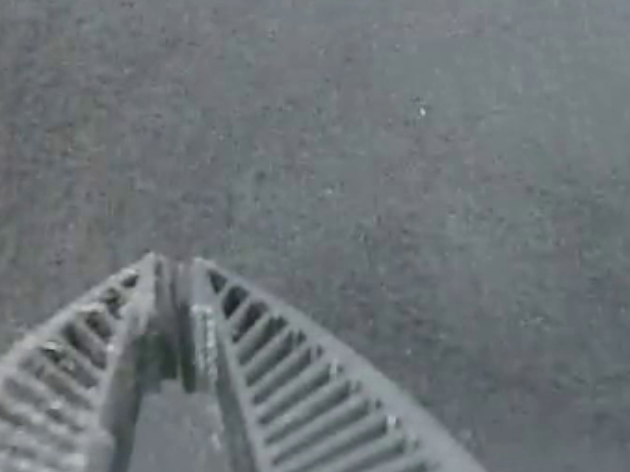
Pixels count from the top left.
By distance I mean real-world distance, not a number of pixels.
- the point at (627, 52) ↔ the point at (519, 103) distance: 1.4 in.
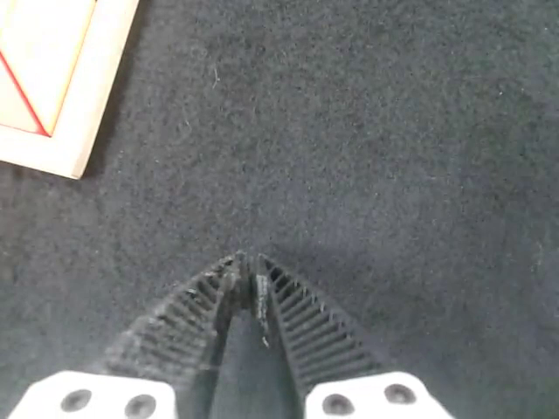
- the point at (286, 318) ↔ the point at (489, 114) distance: 4.8 in.
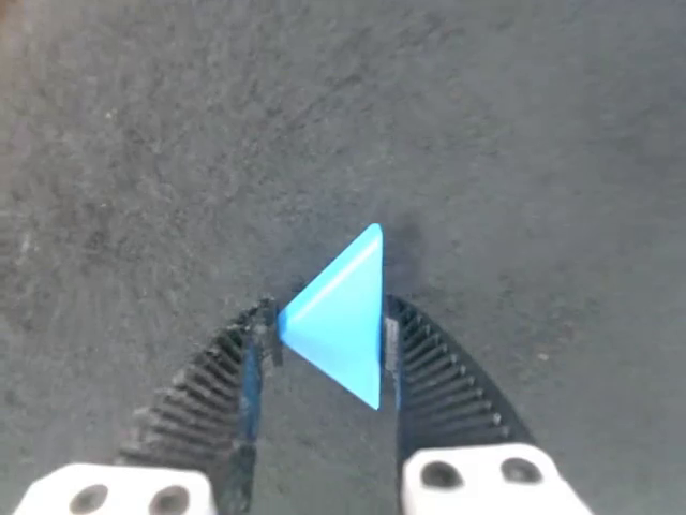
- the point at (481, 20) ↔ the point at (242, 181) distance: 2.6 in.
